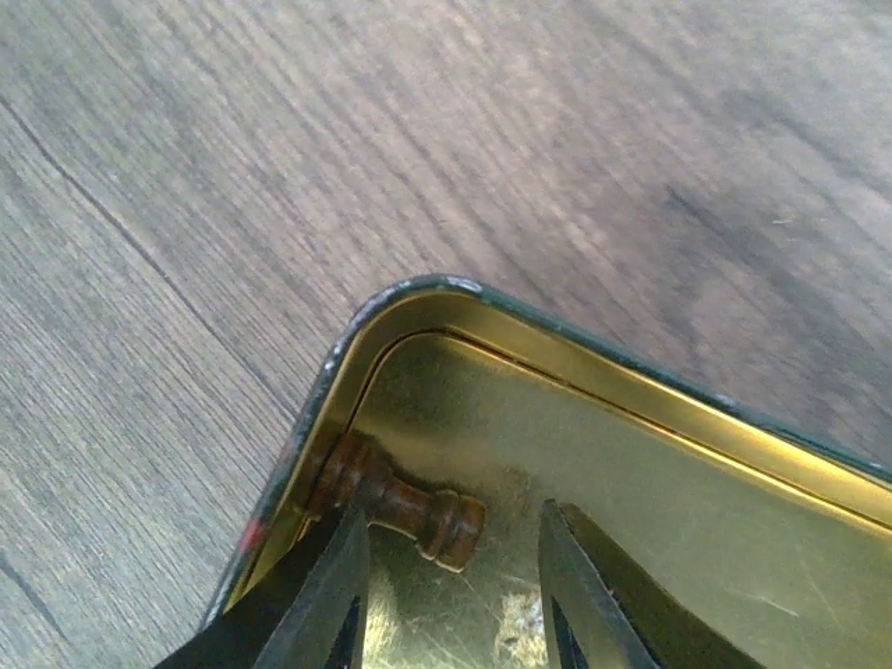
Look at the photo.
**Question:** the shiny gold rectangular tin at (x=496, y=403) less than 1 cm from the end effector fingertips
(A) No (B) Yes
**Answer:** A

**Question:** the dark brown chessman at (x=443, y=521) less than 3 cm from the end effector fingertips
(A) Yes (B) No
**Answer:** A

